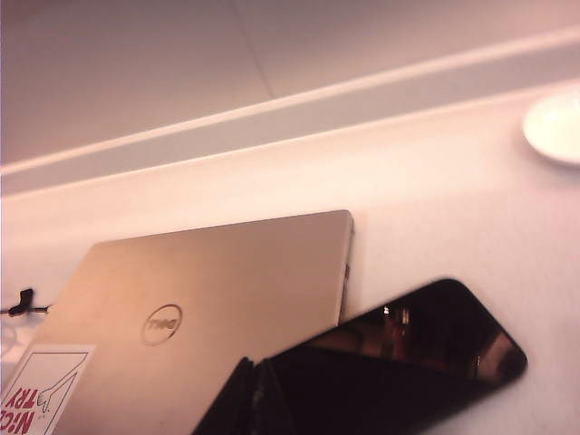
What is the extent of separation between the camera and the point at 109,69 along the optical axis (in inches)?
21.00

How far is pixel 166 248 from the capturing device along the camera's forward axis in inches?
17.12

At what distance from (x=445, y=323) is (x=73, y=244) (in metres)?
0.487

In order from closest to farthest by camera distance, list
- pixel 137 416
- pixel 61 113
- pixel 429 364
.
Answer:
1. pixel 429 364
2. pixel 137 416
3. pixel 61 113

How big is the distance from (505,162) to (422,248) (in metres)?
0.118

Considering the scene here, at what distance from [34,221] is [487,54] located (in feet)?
2.177

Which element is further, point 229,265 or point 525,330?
point 229,265

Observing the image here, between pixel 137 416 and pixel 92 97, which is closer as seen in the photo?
pixel 137 416

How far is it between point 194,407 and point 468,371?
0.611 ft

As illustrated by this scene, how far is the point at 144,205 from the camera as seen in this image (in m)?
0.558

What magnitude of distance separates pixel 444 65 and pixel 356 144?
0.121 m

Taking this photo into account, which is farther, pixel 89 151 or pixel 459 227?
pixel 89 151

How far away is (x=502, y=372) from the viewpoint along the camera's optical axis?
0.243 metres

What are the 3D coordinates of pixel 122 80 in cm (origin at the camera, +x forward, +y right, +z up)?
(54.2, -22.6, 17.8)

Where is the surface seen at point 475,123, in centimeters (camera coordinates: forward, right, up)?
(42.7, 18.6, 9.5)

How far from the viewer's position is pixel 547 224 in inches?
12.36

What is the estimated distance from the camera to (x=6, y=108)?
24.56 inches

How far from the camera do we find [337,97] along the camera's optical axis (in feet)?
1.573

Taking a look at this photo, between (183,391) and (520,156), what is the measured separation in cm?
34.6

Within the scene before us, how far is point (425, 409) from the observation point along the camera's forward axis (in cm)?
24.4

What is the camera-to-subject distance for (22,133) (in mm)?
658

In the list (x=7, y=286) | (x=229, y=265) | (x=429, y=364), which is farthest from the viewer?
(x=7, y=286)

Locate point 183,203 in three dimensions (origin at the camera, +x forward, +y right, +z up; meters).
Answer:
(0.525, -0.142, 0.016)
